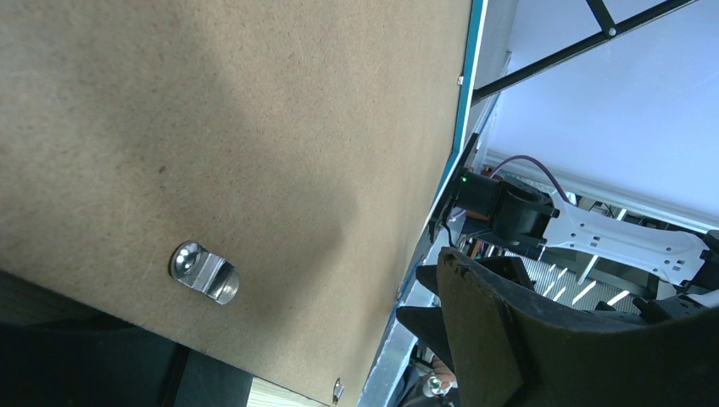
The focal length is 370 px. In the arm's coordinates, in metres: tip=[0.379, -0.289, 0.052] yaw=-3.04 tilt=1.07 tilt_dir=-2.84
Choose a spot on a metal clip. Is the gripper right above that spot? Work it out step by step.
Metal clip: at (201, 269)
Where the gripper would land: (328, 240)
Gap right in the image ~ -0.058 m
Gap up in the image ~ 0.048 m, after correcting for the viewing angle (in raw pixels, the point is below the landing spot)
Image right, in the arm's axes = (cos(yaw), sin(yaw)) = (cos(-3.04), sin(-3.04)) = (-0.995, -0.101)
Image up, in the arm's axes = (-sin(yaw), cos(yaw)) = (0.101, -0.995)
Move = gap right * image right + gap up * image up = -0.058 * (-0.995, -0.101) + 0.048 * (0.101, -0.995) = (0.063, -0.042) m
Target = tip + move = (0.379, -0.289) + (0.063, -0.042) = (0.442, -0.331) m
Length of the move = sqrt(0.063**2 + (-0.042)**2) = 0.076 m
Lined up (within 0.02 m)? 0.076 >= 0.02, so no
